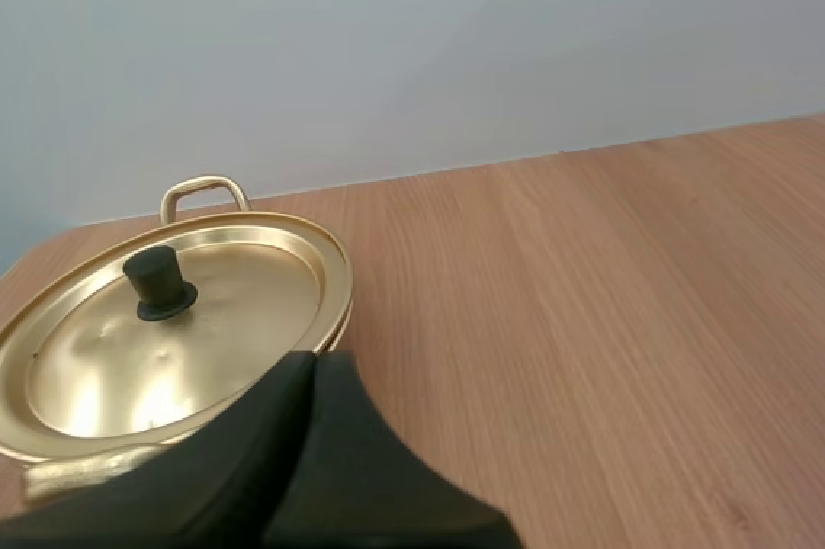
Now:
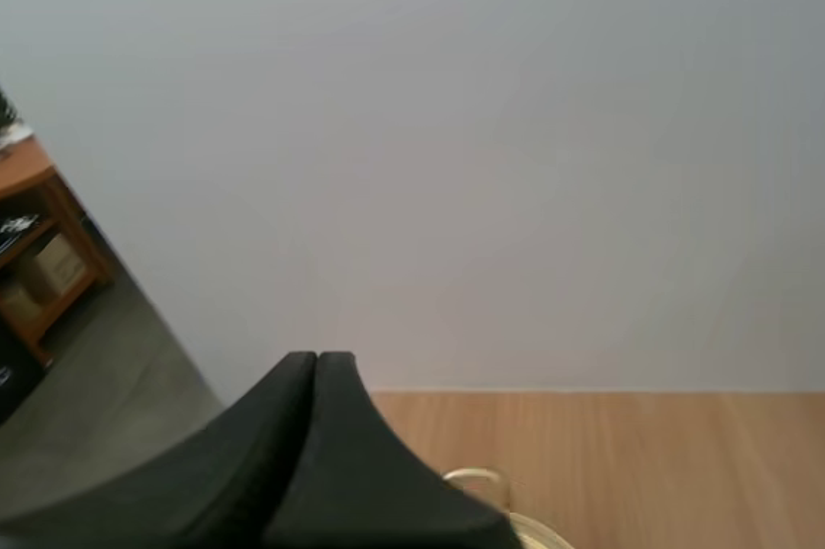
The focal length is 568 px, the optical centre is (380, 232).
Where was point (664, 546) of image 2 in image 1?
[428, 269]
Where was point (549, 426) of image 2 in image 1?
[323, 211]
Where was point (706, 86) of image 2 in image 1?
out of view
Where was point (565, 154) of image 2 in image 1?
out of view
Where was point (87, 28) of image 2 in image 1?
out of view
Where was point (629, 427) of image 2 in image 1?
[403, 199]
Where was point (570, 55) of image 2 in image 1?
out of view
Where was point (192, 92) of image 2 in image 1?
out of view
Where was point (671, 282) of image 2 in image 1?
[426, 17]
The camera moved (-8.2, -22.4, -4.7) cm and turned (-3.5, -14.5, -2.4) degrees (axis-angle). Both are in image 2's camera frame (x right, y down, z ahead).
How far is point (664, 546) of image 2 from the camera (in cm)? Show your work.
Same point in image 1: (428, 269)
Lens distortion: small
Without the rotation = (428, 269) rotated by (3.5, 14.5, 2.4) degrees = (578, 240)
Shift in y = 240 - 546 = -306 px
Pixels from centre = 240 - 232 = 8 px
Depth = (focal length × move down - pixels from centre × move ahead) / shift = (568 × (-22.4) - 8 × (-4.7)) / (-306) = (-12723.2 - (-37.6)) / (-306) = -12685.6 / (-306) = 41.5 cm
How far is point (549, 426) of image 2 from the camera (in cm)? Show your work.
Same point in image 1: (323, 211)
Lens distortion: small
Without the rotation = (323, 211) rotated by (3.5, 14.5, 2.4) degrees = (469, 176)
Shift in y = 176 - 426 = -250 px
Pixels from centre = 176 - 232 = -56 px
Depth = (focal length × move down - pixels from centre × move ahead) / shift = (568 × (-22.4) - (-56) × (-4.7)) / (-250) = (-12723.2 - 263.2) / (-250) = -12986.4 / (-250) = 51.9 cm
